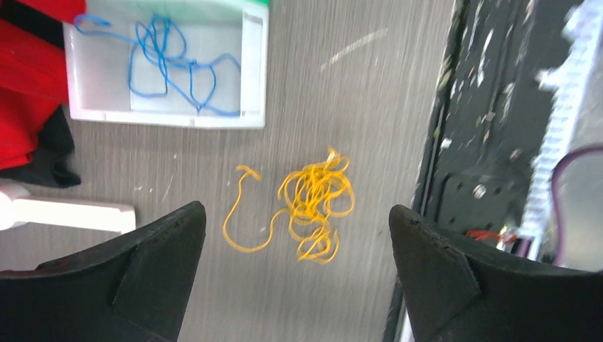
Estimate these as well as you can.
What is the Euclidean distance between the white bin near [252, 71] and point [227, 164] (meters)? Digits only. 0.116
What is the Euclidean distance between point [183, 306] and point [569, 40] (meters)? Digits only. 0.403
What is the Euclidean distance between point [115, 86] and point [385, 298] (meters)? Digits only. 0.398
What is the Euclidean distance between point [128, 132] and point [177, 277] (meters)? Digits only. 0.319
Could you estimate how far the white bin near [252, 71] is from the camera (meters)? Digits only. 0.306
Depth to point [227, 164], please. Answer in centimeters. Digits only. 36.7
